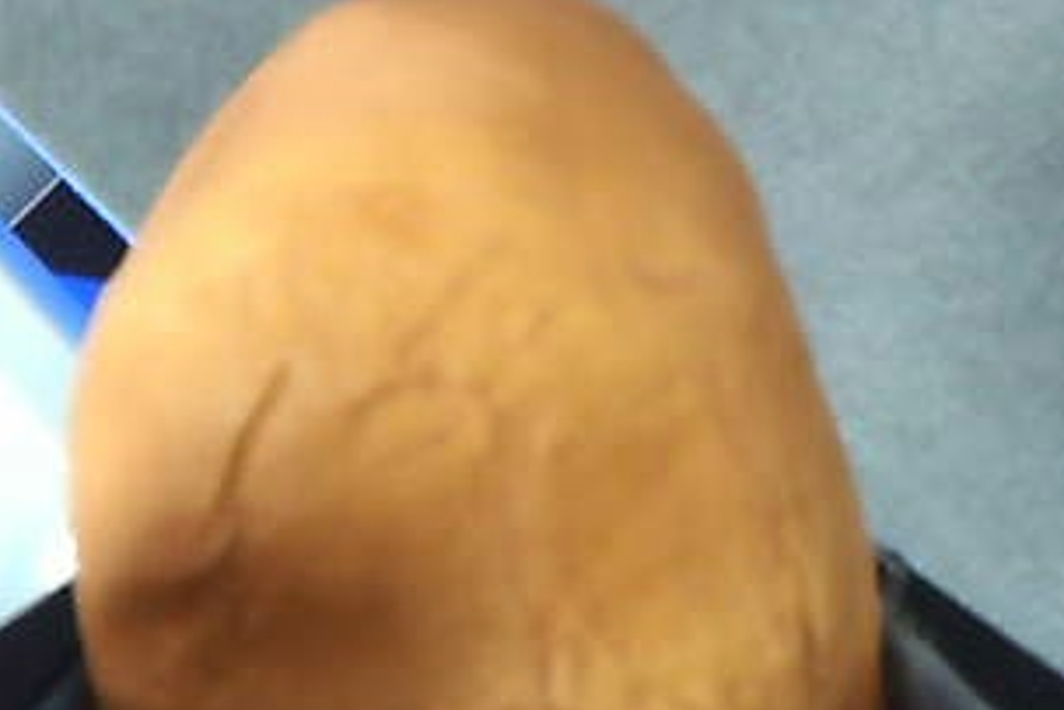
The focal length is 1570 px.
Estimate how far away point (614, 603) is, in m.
0.09
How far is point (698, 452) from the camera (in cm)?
9.3
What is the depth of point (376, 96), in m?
0.10
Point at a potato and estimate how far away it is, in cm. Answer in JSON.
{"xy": [481, 599], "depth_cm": 8.9}
